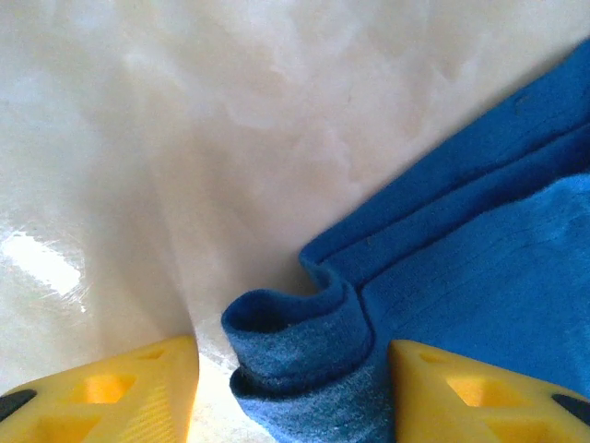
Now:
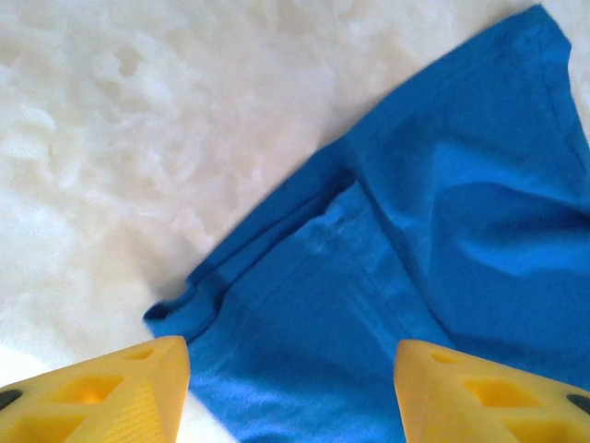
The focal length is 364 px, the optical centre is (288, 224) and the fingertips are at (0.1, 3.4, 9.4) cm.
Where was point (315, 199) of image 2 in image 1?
[566, 138]
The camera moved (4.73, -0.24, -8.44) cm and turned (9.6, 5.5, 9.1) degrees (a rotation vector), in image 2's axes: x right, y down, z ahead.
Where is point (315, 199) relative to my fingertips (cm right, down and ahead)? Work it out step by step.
Match in image 1: (566, 138)
Lens distortion: small
Corrected for the turn = (566, 138) rotated by (-9.6, -5.5, -9.1) degrees = (496, 168)
Shift in x = 496 − 315 = 181 px
Pixels from centre = 496 − 288 = 208 px
Depth = (focal length × move right − pixels from centre × move ahead) / shift = (364 × 4.73 − 208 × (-8.44)) / 181 = (1721.72 − (-1755.52)) / 181 = 3477.24 / 181 = 19.2 cm
Right of the camera = (x − centre x) × depth / focal length = (315 − 288) × 19.2 / 364 = 1.4 cm
Down from the camera = (y − centre y) × depth / focal length = (199 − 224) × 19.2 / 364 = -1.3 cm
From the fingertips = (right, down, depth) − fingertips = (1.4, -1.3, 19.2) − (0.1, 3.4, 9.4) = (1.3, -4.7, 9.8) cm
Would the fingertips close on that exact spot? no
